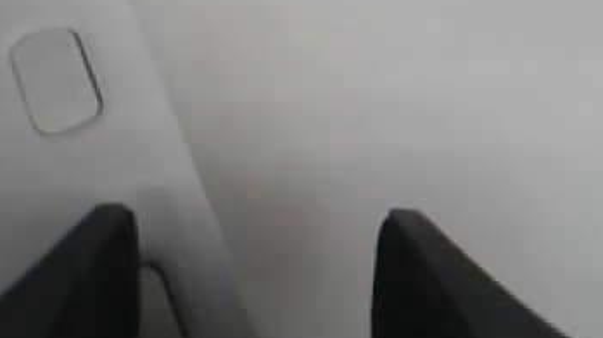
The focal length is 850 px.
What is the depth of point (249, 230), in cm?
15.1
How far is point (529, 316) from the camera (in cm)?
8.8
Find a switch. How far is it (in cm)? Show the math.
Pixel: (57, 81)
Edge pixels: (41, 34), (72, 129)
Size in the image = sqrt((72 - 41)^2 + (129 - 34)^2) = 100 px
Actual size ≈ 1.7 cm
Distance from the camera = focal length * actual size / size in the image = 850 * 1.7 / 100 = 14.4 cm
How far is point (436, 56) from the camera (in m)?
0.160
